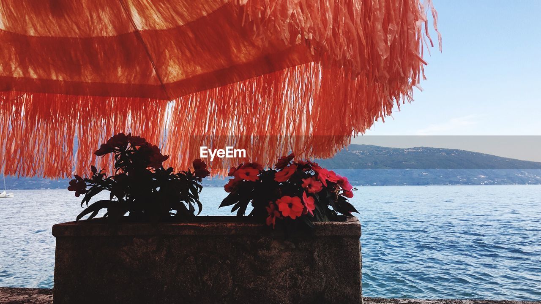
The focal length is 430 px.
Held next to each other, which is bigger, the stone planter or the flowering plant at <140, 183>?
The stone planter.
